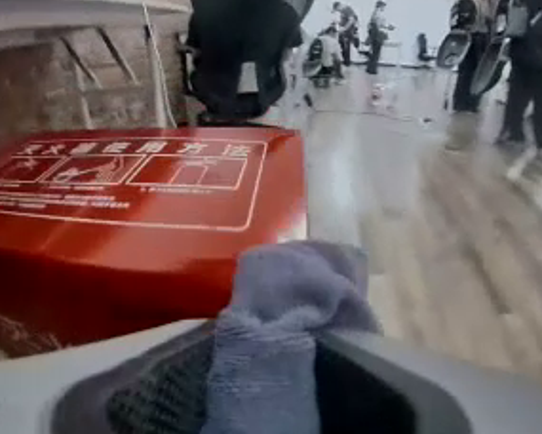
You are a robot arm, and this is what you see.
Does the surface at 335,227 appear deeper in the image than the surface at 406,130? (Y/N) N
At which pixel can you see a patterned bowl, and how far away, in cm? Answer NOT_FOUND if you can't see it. NOT_FOUND
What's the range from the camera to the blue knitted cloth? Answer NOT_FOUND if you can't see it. 8.9 cm
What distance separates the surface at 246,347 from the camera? 9.4 cm
